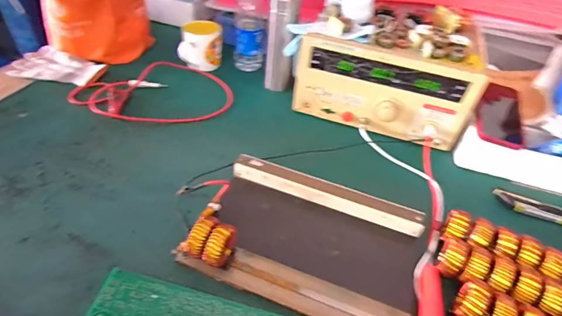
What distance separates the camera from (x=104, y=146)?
0.558 m

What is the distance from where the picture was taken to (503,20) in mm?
705

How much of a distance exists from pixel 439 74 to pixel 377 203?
24.9cm

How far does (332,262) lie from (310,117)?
13.26 inches

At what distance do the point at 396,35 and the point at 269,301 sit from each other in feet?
1.621

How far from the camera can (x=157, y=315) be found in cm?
35.4

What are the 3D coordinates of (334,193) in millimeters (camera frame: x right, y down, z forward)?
(83, 55, 519)

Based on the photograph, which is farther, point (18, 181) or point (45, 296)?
point (18, 181)

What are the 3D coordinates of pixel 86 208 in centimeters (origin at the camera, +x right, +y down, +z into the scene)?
(-28.0, 7.2, 48.3)

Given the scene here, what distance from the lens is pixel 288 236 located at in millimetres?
477

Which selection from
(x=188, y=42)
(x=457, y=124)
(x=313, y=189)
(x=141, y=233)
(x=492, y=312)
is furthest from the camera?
(x=188, y=42)

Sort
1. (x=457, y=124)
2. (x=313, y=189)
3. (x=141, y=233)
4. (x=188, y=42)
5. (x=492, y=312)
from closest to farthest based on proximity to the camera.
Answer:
(x=492, y=312) < (x=141, y=233) < (x=313, y=189) < (x=457, y=124) < (x=188, y=42)

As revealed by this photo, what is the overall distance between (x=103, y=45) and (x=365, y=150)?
60.3 centimetres

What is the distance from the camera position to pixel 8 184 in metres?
0.492

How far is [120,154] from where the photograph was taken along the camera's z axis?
54.6 centimetres

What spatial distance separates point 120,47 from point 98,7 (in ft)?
0.314

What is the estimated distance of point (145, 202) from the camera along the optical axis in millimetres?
492

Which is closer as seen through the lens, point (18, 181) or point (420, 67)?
point (18, 181)

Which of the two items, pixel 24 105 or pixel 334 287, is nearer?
pixel 334 287

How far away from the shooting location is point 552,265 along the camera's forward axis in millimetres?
439

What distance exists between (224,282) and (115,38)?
1.952 ft

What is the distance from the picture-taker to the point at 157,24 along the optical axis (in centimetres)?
91.6

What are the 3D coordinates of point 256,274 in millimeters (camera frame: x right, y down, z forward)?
(-31, 146, 421)
